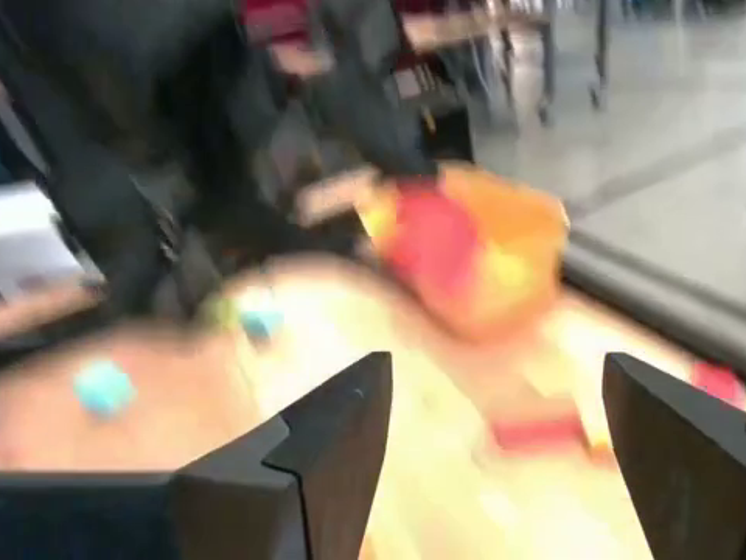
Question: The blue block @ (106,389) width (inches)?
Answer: 1.9

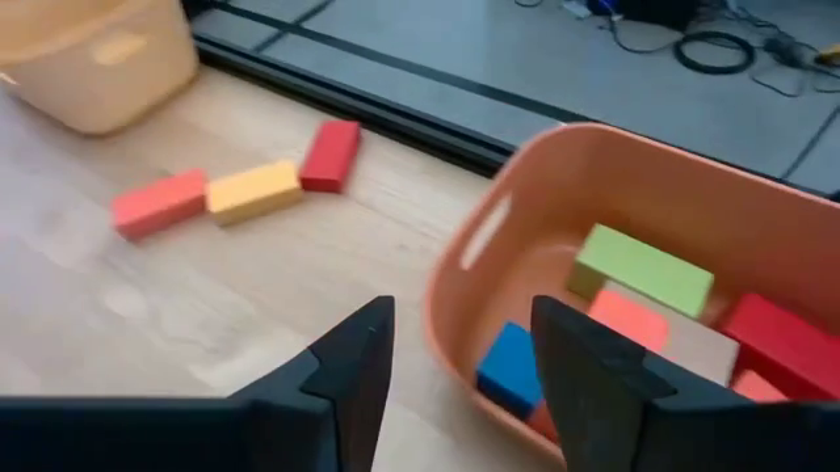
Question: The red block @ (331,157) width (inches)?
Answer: 1.3

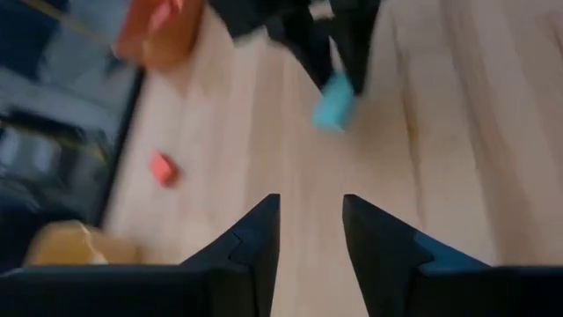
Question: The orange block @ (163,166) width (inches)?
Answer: 1.3

